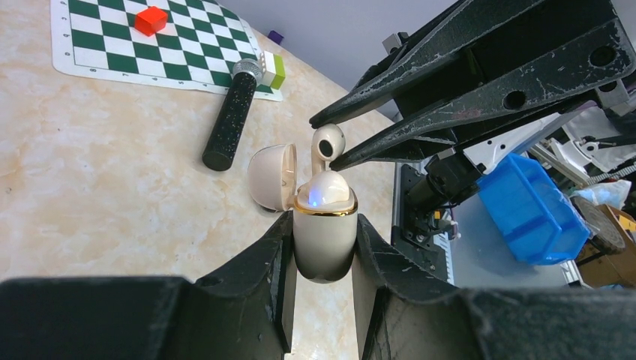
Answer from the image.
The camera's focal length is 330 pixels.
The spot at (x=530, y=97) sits 13.2 cm from the camera.
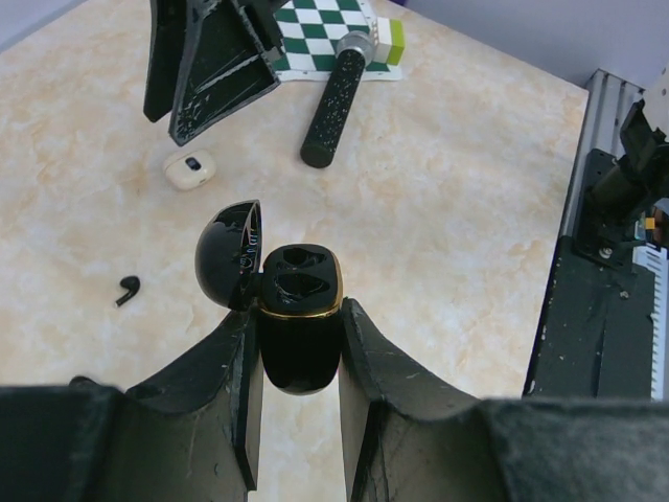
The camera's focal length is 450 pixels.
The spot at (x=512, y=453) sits 3.2 cm from the camera.
